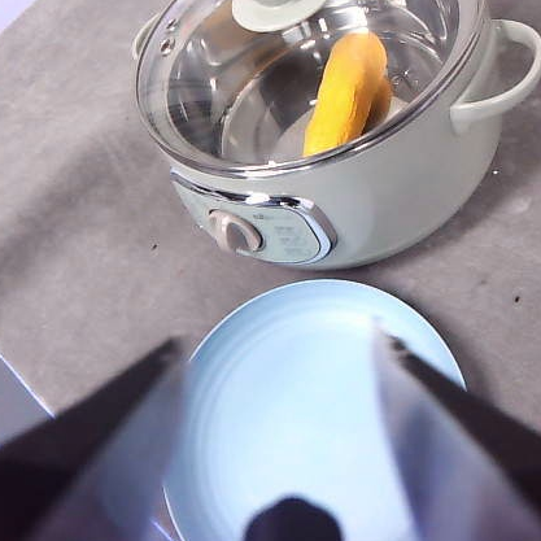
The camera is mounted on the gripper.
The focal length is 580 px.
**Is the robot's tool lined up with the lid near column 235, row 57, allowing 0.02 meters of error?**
No.

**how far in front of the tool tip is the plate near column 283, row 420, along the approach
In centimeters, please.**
20.3 centimeters.

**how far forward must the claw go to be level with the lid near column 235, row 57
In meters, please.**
0.384 meters.

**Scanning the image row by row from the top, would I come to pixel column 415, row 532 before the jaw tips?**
No.

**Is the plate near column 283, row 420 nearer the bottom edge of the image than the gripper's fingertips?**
Yes.

